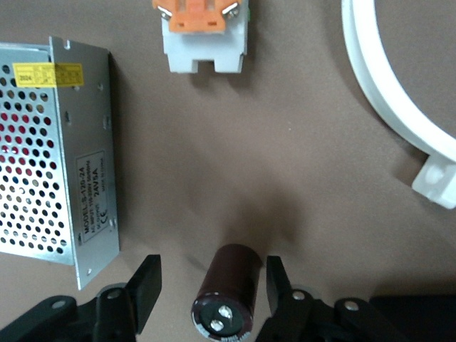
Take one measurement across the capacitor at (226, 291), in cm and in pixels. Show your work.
True span ≈ 2.8 cm
Endpoints: (199, 288), (255, 296)
Apparent span = √((255 - 199)² + (296 - 288)²) = 57 px
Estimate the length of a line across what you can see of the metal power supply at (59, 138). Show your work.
True span ≈ 11.2 cm
Endpoints: (59, 38), (59, 263)
Apparent span = 263 - 38 = 225 px
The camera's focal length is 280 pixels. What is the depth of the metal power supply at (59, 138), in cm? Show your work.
Depth = focal length × true span / apparent span = 280 × 11.2 / 225 = 13.9 cm
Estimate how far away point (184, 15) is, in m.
0.110
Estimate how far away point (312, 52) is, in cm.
13.0
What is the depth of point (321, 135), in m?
0.140
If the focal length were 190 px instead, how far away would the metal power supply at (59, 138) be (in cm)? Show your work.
Depth = focal length × true span / apparent span = 190 × 11.2 / 225 = 9.5 cm
